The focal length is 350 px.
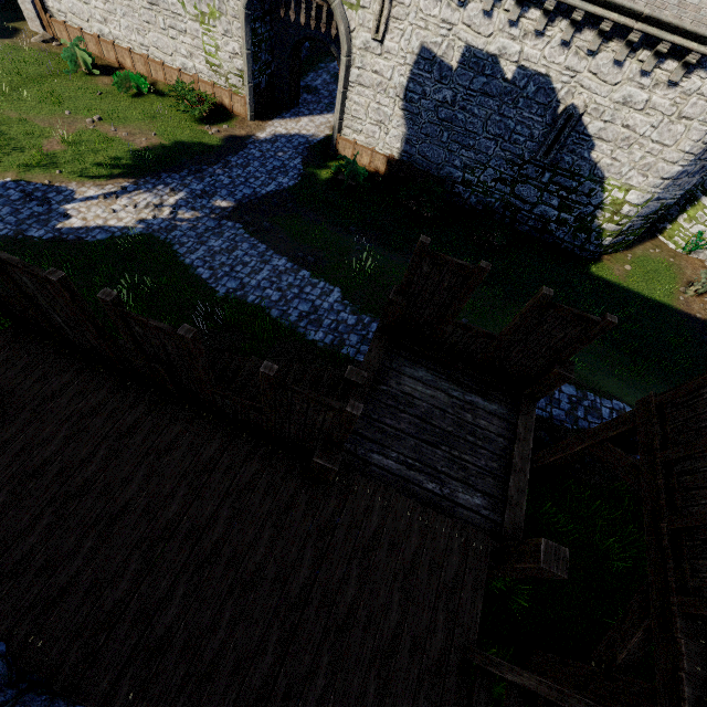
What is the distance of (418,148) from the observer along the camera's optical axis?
17328mm

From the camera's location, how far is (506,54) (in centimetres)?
1355

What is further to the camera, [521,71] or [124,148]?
[124,148]

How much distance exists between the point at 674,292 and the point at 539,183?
8962mm

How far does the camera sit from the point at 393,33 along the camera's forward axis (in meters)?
14.3

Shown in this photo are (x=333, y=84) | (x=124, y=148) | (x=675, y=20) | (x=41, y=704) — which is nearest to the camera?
(x=41, y=704)

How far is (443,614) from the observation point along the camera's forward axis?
4637 millimetres

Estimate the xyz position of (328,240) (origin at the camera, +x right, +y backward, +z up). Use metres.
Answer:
(-1.03, -14.62, 4.68)

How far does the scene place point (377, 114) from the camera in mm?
16812

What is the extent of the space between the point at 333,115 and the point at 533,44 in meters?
11.6

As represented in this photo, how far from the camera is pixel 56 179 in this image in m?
14.4

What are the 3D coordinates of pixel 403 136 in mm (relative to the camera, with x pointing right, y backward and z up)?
(2439, -17156, 10535)

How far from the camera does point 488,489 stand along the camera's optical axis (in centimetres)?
572

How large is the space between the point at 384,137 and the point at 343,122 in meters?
2.27

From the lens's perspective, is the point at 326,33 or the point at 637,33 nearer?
the point at 637,33

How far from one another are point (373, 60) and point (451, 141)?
188 inches

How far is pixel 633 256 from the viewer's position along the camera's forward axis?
19.1 m

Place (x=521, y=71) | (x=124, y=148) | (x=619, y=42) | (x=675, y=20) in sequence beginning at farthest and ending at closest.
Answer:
(x=124, y=148)
(x=521, y=71)
(x=619, y=42)
(x=675, y=20)

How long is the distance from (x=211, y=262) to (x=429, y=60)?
39.9ft

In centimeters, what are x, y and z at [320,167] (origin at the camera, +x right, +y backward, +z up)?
(-168, -1820, 959)

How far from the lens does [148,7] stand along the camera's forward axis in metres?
17.0

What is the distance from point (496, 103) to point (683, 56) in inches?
233

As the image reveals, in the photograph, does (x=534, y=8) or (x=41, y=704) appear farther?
(x=534, y=8)
